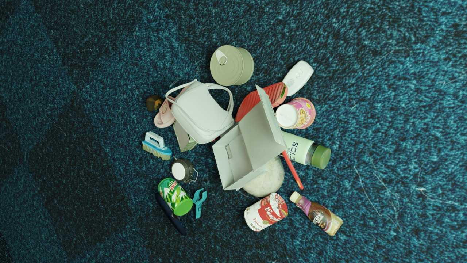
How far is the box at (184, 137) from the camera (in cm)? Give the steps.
Edges: (173, 124), (194, 146)
Real span across the view ≈ 10.9 cm
Span in pixels = √((194 − 173)² + (146 − 124)²) = 30 px
Focal length ≈ 330 px
Depth = focal length × real span ÷ span in pixels = 330 × 10.9 ÷ 30 = 119.9 cm
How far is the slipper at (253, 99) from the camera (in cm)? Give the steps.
Edges: (237, 111), (287, 91)
Real span across the view ≈ 16.7 cm
Span in pixels = √((287 − 237)² + (111 − 91)²) = 54 px
Depth = focal length × real span ÷ span in pixels = 330 × 16.7 ÷ 54 = 102.1 cm
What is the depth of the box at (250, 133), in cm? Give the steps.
Edges: (273, 112), (222, 185)
Real span across the view ≈ 26.0 cm
Span in pixels = √((273 − 222)² + (185 − 112)²) = 89 px
Depth = focal length × real span ÷ span in pixels = 330 × 26.0 ÷ 89 = 96.4 cm
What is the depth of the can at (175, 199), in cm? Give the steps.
Edges: (161, 181), (187, 212)
Real span across the view ≈ 15.9 cm
Span in pixels = √((187 − 161)² + (212 − 181)²) = 40 px
Depth = focal length × real span ÷ span in pixels = 330 × 15.9 ÷ 40 = 131.2 cm
